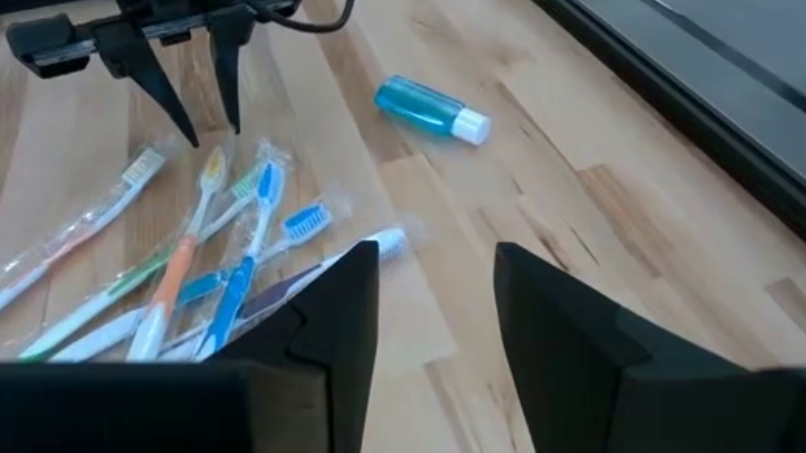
Which way must the white cap at x=473, y=124 move to reach the blue toothbrush at x=273, y=176, left or right?

left

Is a 0.2 m forward movement of the gripper going to overshoot the white cap at x=473, y=124 with the fingertips?

No

moving the gripper 0.5 m forward: do the fingertips end up past the blue toothbrush at x=273, y=176?

Yes

